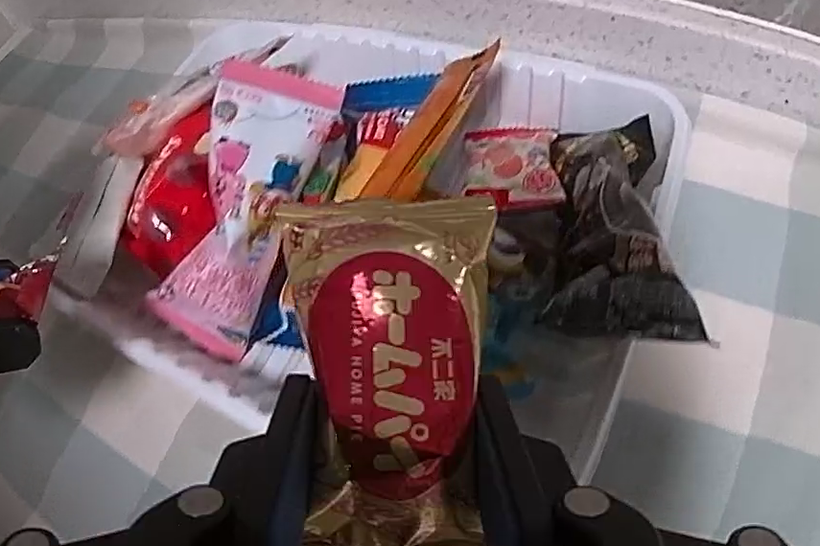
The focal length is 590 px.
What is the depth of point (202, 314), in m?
0.221
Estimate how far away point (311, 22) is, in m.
0.321
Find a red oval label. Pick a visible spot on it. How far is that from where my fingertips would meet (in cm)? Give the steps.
Where the fingertips would meet: pixel (394, 404), depth: about 12.9 cm
Red oval label: pixel (390, 347), depth: about 10.5 cm
Forward = object depth - fingertip depth = 10.5 - 12.9 = -2.4 cm
Right of the fingertips: about -0.1 cm
Down from the fingertips: about -1.8 cm
Total distance = sqrt(forward^2 + right^2 + down^2) = sqrt((-2.4)^2 + (-0.1)^2 + (-1.8)^2) = 3.0 cm
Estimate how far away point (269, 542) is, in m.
0.073
